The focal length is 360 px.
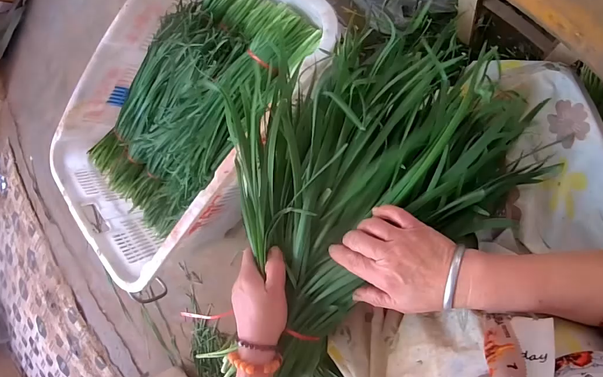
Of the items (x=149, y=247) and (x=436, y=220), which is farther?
(x=149, y=247)

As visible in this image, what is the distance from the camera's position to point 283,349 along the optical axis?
1.168 feet

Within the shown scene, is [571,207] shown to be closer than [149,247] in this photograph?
Yes

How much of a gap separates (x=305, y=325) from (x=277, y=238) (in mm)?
98

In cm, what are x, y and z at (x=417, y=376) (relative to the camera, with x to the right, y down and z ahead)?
(10.7, 17.0, 28.3)

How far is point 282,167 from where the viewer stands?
1.255ft

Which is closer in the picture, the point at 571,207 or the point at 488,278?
the point at 488,278

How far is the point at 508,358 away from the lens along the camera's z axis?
189 millimetres

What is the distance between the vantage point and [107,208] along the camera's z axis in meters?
0.806

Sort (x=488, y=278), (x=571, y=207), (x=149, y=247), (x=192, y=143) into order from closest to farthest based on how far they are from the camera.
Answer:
(x=488, y=278)
(x=571, y=207)
(x=192, y=143)
(x=149, y=247)

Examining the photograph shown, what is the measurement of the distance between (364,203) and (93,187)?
2.557ft

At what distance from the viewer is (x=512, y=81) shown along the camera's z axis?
0.393 m

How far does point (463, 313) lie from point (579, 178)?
0.695 ft

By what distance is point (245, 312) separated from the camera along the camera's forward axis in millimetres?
341

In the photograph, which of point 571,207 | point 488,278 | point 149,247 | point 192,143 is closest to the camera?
point 488,278

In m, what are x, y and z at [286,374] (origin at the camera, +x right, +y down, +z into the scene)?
(-0.018, 0.212, 0.369)

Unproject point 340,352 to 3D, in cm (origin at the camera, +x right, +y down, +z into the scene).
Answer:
(4.9, 20.5, 41.1)

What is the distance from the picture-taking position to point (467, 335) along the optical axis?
0.268m

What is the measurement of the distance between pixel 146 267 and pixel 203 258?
42.4 centimetres

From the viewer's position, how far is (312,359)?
1.270 feet

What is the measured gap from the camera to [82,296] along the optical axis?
1312 mm

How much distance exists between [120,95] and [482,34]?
0.897 m

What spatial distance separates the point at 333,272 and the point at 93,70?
28.60 inches
